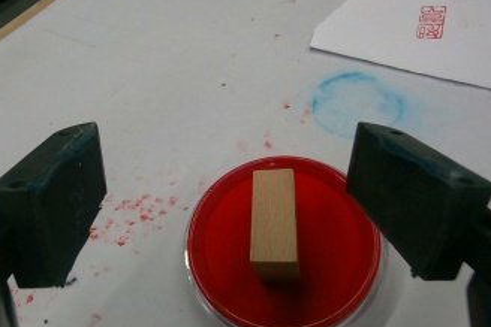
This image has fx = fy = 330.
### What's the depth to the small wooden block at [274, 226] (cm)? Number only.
10.9

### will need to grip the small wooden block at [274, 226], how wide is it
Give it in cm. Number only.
1.4

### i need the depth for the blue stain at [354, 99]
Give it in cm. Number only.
17.9

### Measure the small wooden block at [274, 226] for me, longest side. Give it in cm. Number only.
4.0

